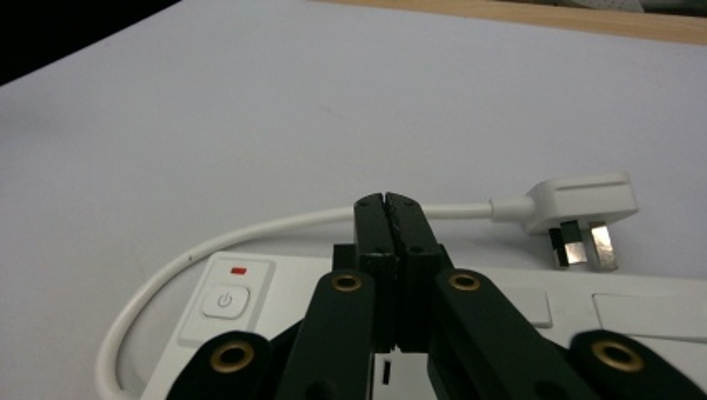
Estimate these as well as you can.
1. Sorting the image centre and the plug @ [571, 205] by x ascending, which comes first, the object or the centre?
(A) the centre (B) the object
(A)
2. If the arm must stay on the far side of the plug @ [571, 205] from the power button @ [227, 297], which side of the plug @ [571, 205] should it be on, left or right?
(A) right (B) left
(A)
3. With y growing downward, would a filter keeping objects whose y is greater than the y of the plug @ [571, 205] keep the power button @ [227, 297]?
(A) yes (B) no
(A)
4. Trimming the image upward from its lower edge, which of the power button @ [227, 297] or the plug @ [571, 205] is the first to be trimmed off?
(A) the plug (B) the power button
(B)
